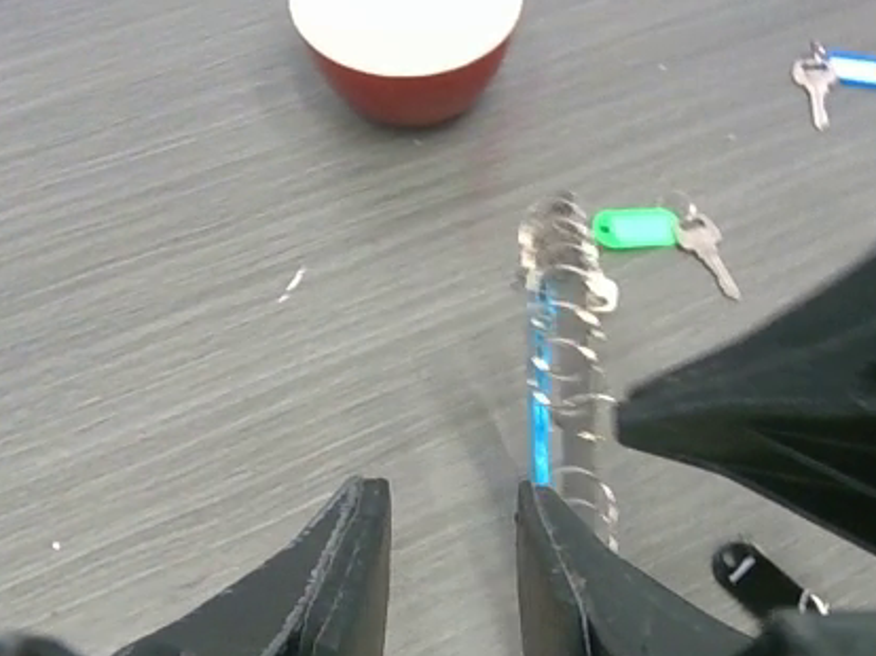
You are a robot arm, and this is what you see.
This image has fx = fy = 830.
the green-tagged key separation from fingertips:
30.3 centimeters
